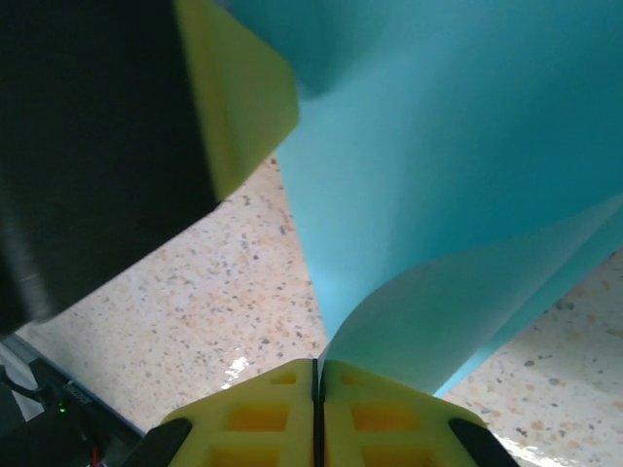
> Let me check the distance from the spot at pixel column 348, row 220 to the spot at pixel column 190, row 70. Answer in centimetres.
6 cm
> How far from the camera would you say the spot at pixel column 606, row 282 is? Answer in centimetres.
8 cm
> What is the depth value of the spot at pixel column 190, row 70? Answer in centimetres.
6 cm
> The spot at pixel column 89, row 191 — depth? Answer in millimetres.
56 mm
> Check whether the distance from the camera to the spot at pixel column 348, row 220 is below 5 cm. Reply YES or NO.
NO
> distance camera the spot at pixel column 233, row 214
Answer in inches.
5 in
